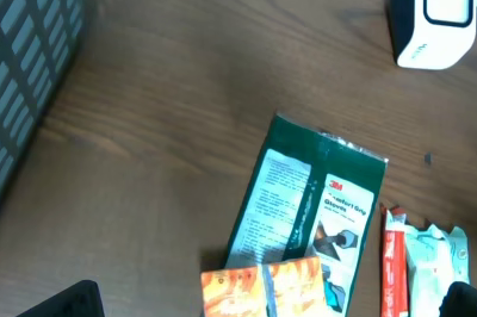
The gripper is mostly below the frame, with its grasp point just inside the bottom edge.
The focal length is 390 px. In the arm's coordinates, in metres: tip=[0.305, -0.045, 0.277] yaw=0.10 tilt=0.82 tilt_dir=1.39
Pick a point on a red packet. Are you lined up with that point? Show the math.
Red packet: at (394, 310)
Where the gripper would land if lowered vertically: (178, 296)
Gap right in the picture: about 0.218 m
Gap up in the picture: about -0.013 m
Picture right, in the arm's axes = (cos(yaw), sin(yaw)) = (cos(0.10), sin(0.10)) = (0.995, 0.100)
Picture up, in the arm's axes = (-sin(yaw), cos(yaw)) = (-0.100, 0.995)
Move = gap right * picture right + gap up * picture up = 0.218 * (0.995, 0.100) + (-0.013) * (-0.100, 0.995) = (0.218, 0.009) m
Goal = tip + move = (0.305, -0.045) + (0.218, 0.009) = (0.523, -0.036) m
Length of the move = sqrt(0.218^2 + 0.009^2) = 0.218 m
Lined up (within 0.02 m)? 0.218 >= 0.02, so no
